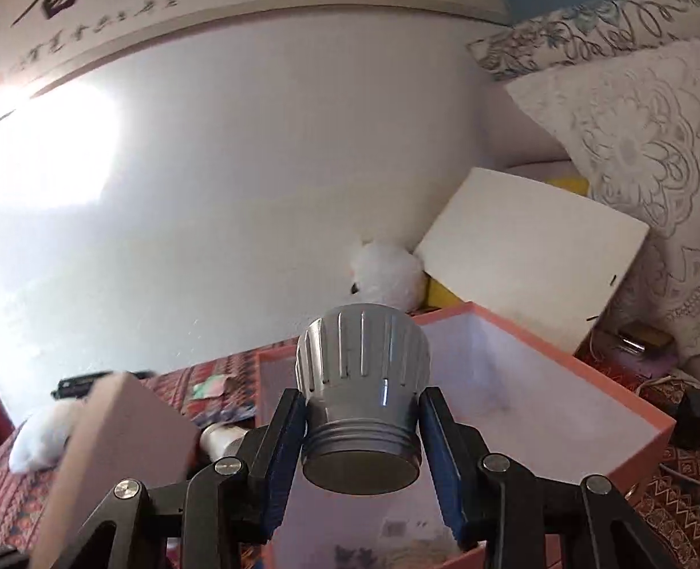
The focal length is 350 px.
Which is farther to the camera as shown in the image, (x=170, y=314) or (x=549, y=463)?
(x=170, y=314)

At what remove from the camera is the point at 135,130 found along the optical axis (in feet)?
2.28

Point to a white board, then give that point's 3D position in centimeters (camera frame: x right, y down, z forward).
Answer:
(530,259), at (35.3, -5.5, 62.6)

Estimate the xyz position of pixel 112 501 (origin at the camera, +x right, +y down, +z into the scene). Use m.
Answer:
(-0.056, 0.048, 0.056)

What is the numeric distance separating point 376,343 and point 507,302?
0.60 m

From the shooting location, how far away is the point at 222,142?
0.77 meters

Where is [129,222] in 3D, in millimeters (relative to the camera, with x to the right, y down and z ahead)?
(-543, -160, 737)

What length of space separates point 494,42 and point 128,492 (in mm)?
1088

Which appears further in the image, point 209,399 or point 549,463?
point 209,399

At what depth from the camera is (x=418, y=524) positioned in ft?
0.94

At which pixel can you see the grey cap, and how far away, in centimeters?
[362, 396], 10.6 centimeters

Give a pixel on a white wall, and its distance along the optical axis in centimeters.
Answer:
[186,242], 78.9 centimeters

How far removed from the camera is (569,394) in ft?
1.02

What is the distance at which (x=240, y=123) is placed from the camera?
766 mm

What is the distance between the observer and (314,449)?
0.333ft

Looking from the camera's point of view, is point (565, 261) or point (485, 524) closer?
point (485, 524)

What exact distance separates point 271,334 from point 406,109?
698 millimetres

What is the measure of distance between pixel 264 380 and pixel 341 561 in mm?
226

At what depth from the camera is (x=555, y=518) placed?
0.186 ft

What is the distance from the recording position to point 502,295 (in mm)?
655

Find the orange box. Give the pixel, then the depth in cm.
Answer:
[621,396], 23.8 cm
